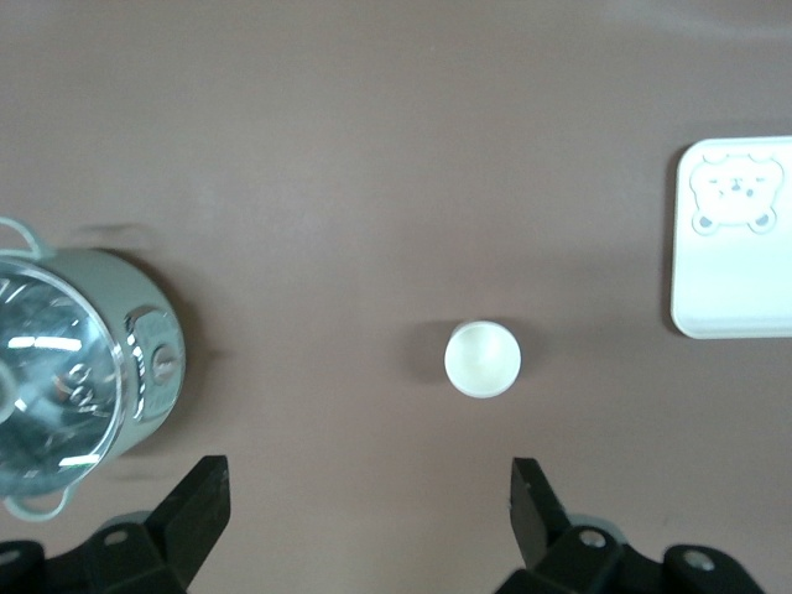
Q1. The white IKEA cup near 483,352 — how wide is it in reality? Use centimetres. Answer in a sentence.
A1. The real width of the white IKEA cup near 483,352 is roughly 7.7 centimetres.

